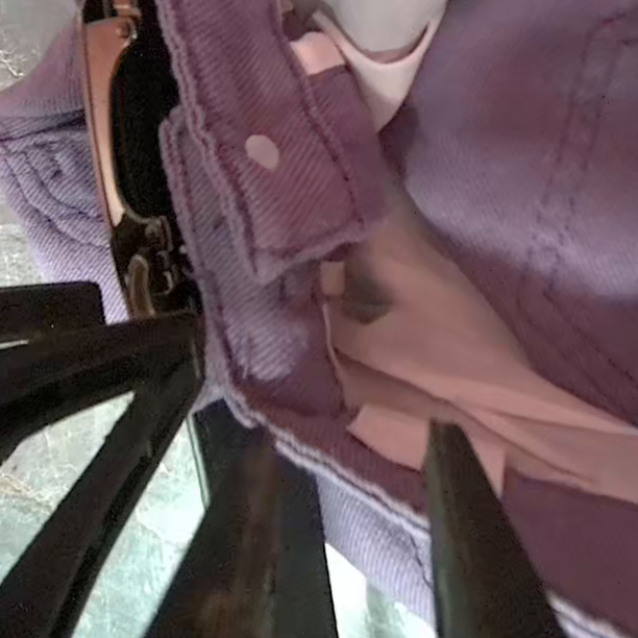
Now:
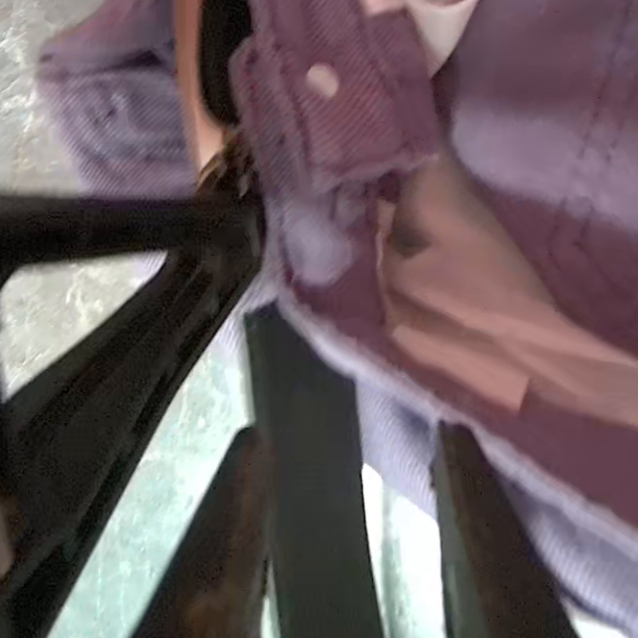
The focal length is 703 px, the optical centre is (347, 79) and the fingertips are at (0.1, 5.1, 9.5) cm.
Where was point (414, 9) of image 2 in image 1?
[357, 66]
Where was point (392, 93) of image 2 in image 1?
[338, 158]
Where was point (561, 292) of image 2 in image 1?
[532, 346]
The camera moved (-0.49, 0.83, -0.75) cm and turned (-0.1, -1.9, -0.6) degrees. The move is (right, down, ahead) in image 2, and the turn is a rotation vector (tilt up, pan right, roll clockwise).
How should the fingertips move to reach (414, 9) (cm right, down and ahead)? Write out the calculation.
Match in image 1: (357, 66)
Lens distortion: small, but non-square pixels can throw off triangulation
Depth by eye ≈ 17.1 cm
Right of the camera = (x - centre x) · depth / focal length = (414 - 347) · 17.1 / 703 = 1.6 cm
Down from the camera = (y - centre y) · depth / focal length = (9 - 79) · 17.1 / 703 = -1.7 cm
Offset = (right, down, depth) - fingertips = (1.6, -1.7, 17.1) - (0.1, 5.1, 9.5) = (1.5, -6.8, 7.6) cm
Would closing now pinch that exact spot? no
